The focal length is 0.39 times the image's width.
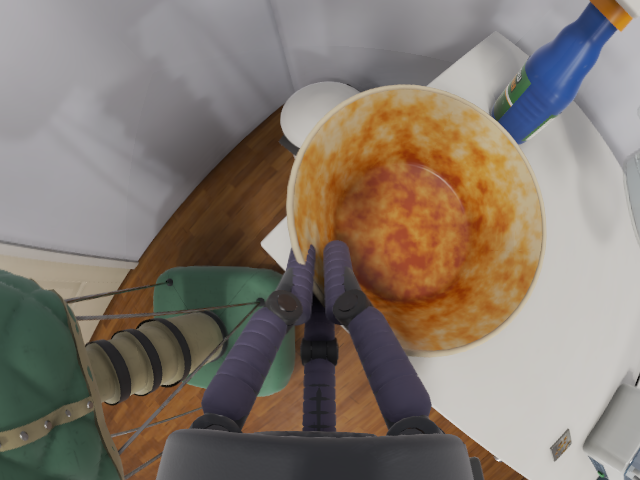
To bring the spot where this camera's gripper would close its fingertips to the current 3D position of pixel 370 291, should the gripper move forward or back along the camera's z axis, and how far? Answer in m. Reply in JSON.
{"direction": "forward", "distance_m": 0.038}

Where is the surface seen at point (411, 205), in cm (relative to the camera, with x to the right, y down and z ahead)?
(7.1, -2.7, 18.1)

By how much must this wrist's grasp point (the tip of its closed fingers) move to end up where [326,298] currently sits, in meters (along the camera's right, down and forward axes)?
(0.003, 0.008, -0.029)

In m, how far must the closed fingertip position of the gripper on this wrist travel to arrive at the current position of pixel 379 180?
0.096

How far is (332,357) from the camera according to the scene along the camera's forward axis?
9.8cm

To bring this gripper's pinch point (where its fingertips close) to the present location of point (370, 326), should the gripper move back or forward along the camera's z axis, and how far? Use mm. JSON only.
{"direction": "back", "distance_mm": 54}

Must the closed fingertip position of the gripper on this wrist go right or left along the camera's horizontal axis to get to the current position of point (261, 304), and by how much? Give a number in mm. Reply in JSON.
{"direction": "left", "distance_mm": 169}

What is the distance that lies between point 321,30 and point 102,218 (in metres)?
0.952

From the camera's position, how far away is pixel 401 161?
0.185 m

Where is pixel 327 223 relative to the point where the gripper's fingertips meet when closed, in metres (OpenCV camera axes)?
(0.005, -0.027, 0.035)

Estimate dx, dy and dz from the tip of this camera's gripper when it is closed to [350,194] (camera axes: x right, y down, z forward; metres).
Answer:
(0.023, -0.050, 0.057)

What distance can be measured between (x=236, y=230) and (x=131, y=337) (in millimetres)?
627

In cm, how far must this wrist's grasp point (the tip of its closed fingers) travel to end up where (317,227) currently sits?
2.9

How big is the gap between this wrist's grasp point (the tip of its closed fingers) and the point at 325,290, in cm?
2.5

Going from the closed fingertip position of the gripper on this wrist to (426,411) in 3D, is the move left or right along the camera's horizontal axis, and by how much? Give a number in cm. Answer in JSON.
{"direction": "right", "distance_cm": 2.7}

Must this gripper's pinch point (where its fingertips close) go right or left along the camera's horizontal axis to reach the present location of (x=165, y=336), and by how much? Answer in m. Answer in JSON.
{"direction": "left", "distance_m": 0.346}

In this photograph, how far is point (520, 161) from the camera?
4.59 inches

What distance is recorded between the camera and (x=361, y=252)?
0.585 ft

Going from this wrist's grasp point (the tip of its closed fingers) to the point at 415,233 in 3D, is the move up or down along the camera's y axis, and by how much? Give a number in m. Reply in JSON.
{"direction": "up", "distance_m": 0.021}

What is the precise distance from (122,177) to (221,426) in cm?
90.1
